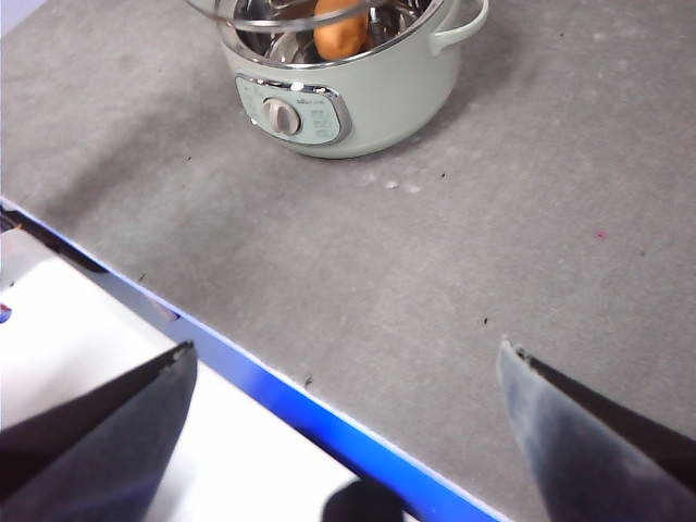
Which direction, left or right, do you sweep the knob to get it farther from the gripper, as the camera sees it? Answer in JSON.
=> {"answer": "left"}
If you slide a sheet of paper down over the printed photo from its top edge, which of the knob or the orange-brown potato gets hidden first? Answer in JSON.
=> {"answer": "the orange-brown potato"}
